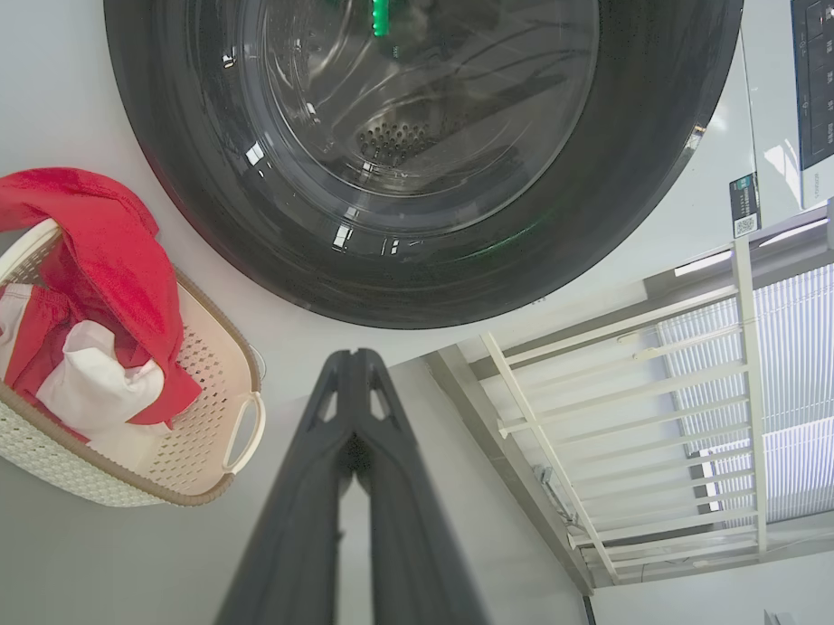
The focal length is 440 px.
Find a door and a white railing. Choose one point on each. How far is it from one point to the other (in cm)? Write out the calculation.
Door: pixel (678, 156), depth ≈ 34.7 cm
White railing: pixel (753, 411), depth ≈ 166.2 cm
Offset in the image plane ≈ 137.8 cm
Depth offset = 166.2 - 34.7 = 131.5 cm
Distance = sqrt(offset in the image plane^2 + depth offset^2) = sqrt(137.8^2 + 131.5^2) = 190.5 cm
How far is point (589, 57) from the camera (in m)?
0.350
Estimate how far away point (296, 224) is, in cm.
45.3
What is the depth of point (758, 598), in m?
1.978
